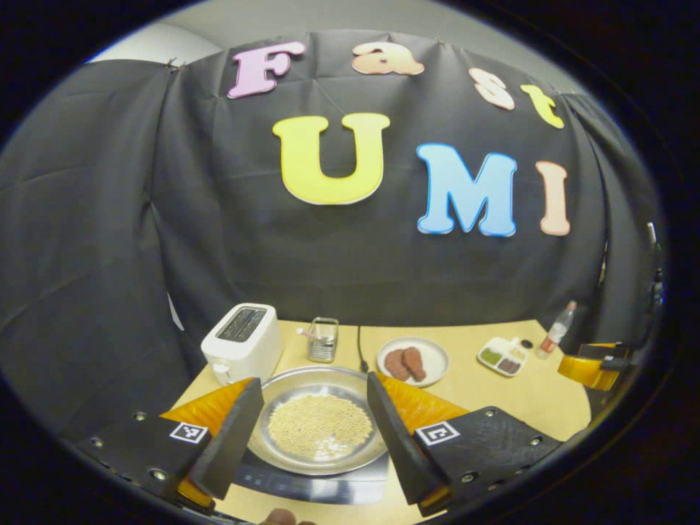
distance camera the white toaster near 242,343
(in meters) Looks like 0.434 meters.
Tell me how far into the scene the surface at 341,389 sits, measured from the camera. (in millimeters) Its depth is about 392 millimeters.
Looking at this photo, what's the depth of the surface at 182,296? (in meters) 0.697 meters.
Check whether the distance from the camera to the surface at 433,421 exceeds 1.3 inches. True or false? True.
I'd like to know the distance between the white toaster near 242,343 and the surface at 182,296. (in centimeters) About 47.4 centimeters, straight-line.
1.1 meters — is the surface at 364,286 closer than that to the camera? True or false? True.
